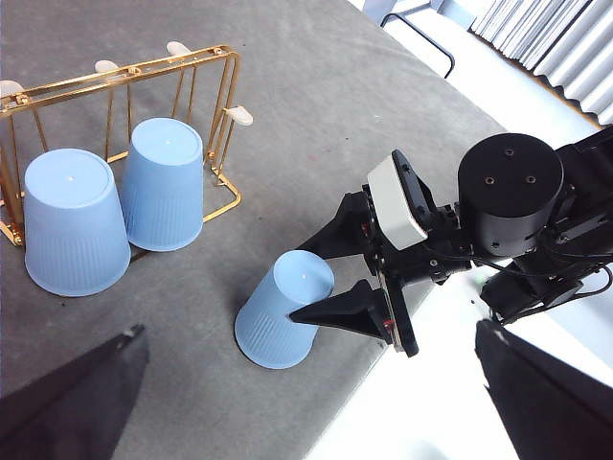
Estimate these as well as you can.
**Which is more close to camera, point (130, 16) or point (403, 306)?**
point (403, 306)

**how far apart point (512, 61) and point (403, 306)
Measure in cm.**
373.3 cm or so.

**distance from camera to point (42, 68)? Measure in cm.**
56.9 cm.

**Which object has the greater depth, point (155, 254) or point (534, 210)?**
It's point (155, 254).

**Ranking point (462, 146) and point (512, 61) by distance from the camera, which comes out farther?**
Point (512, 61) is the farther one.

**How far is point (42, 68) away from point (155, 254)? Measure in cm.**
roughly 31.5 cm

**Next, the distance between point (534, 210) and point (462, 146). Measure in cm.**
roughly 60.3 cm

